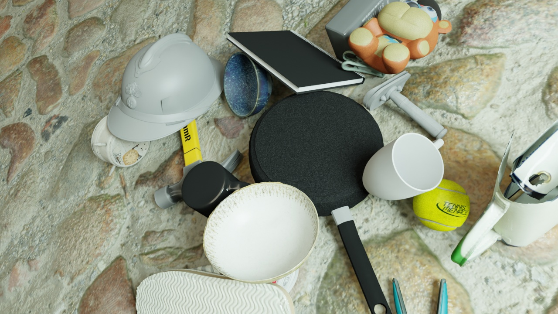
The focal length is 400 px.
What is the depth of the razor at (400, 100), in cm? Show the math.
Edge pixels: (395, 75), (437, 139)
True size parallel to the image plane ≈ 11.2 cm
Apparent size = √((437 - 395)² + (139 - 75)²) = 77 px
Distance = focal length · true size / apparent size = 400 · 11.2 / 77 = 58.2 cm
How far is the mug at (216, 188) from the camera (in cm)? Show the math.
Edge pixels: (186, 204), (228, 170)
True size parallel to the image plane ≈ 8.4 cm
Apparent size = √((228 - 186)² + (204 - 170)²) = 54 px
Distance = focal length · true size / apparent size = 400 · 8.4 / 54 = 62.2 cm
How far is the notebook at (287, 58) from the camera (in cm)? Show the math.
Edge pixels: (227, 34), (363, 82)
True size parallel to the image plane ≈ 24.6 cm
Apparent size = √((363 - 227)² + (82 - 34)²) = 144 px
Distance = focal length · true size / apparent size = 400 · 24.6 / 144 = 68.3 cm
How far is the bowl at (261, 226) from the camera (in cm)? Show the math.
Edge pixels: (204, 232), (318, 232)
True size parallel to the image plane ≈ 14.7 cm
Apparent size = 318 - 204 = 114 px
Distance = focal length · true size / apparent size = 400 · 14.7 / 114 = 51.6 cm
